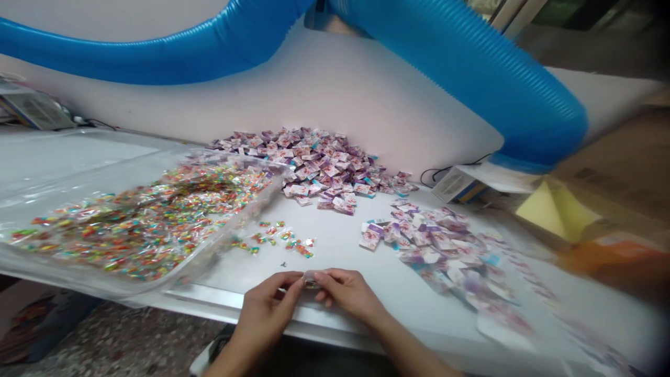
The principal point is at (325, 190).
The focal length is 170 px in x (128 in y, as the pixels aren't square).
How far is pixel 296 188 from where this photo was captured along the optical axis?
1.819ft

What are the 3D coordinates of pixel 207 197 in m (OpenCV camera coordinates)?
(-0.325, 0.024, 0.459)

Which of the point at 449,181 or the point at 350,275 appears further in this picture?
the point at 449,181

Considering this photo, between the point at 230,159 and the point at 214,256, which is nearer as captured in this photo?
the point at 214,256

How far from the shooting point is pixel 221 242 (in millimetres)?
356

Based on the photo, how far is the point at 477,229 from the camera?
582 millimetres

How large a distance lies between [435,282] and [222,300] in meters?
0.417

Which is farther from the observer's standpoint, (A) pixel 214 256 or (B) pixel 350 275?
(A) pixel 214 256

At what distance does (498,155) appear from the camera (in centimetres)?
53.5

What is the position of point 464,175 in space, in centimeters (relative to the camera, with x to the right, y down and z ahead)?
(54.3, -7.7, 65.0)

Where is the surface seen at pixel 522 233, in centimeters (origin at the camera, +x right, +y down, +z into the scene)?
(70.5, 20.2, 59.3)

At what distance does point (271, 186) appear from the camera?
47.5 centimetres

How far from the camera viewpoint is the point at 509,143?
0.501 m

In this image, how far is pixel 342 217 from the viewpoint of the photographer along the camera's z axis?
51.3 cm

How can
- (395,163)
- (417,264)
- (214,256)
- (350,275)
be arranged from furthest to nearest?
(395,163) > (417,264) > (214,256) > (350,275)

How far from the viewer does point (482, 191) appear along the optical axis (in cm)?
67.7

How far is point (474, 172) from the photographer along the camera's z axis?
59.8 cm

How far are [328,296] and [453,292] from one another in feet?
0.894

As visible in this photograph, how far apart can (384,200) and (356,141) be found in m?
0.362

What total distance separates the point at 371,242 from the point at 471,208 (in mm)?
567

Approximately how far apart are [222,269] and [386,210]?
502 millimetres

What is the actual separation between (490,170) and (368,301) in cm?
66.1

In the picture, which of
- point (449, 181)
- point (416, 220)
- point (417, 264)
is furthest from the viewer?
point (449, 181)
